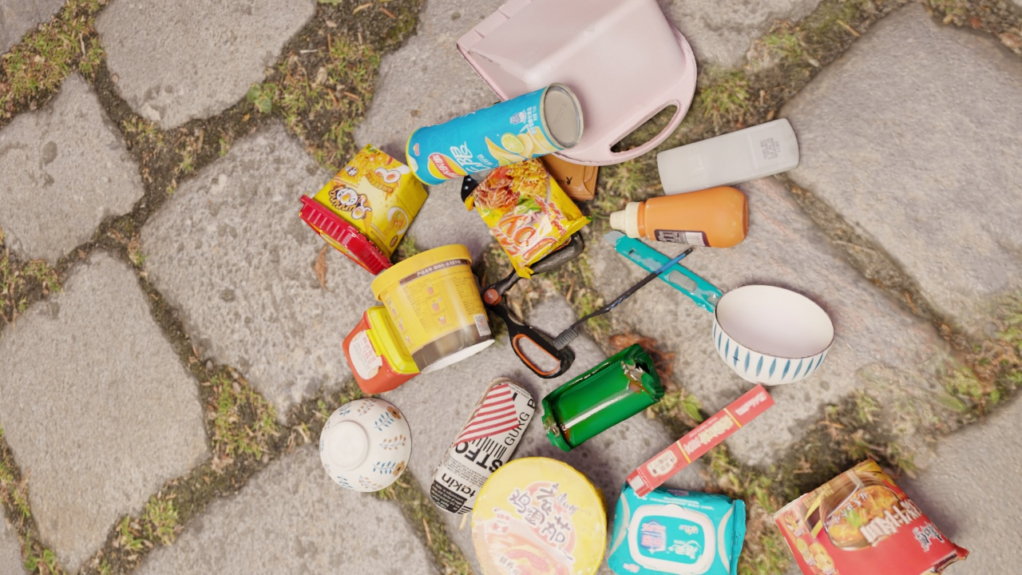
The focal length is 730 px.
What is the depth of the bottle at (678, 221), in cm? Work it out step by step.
Opposite edges: (609, 216), (748, 216)
Real size across the view ≈ 15.4 cm
Size in pixels = 748 - 609 = 139 px
Depth = focal length × real size / size in pixels = 730 × 15.4 / 139 = 80.9 cm
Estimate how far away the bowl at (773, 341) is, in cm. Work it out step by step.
Opposite edges: (712, 335), (834, 335)
Real size across the view ≈ 12.3 cm
Size in pixels = 834 - 712 = 122 px
Depth = focal length × real size / size in pixels = 730 × 12.3 / 122 = 73.6 cm
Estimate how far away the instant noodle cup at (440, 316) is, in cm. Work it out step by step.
Opposite edges: (414, 255), (457, 362)
Real size across the view ≈ 13.0 cm
Size in pixels = √((457 - 414)² + (362 - 255)²) = 115 px
Depth = focal length × real size / size in pixels = 730 × 13.0 / 115 = 82.5 cm
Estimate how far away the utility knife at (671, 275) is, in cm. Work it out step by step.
Opposite edges: (609, 232), (717, 303)
Real size across the view ≈ 14.5 cm
Size in pixels = √((717 - 609)² + (303 - 232)²) = 129 px
Depth = focal length × real size / size in pixels = 730 × 14.5 / 129 = 82.1 cm
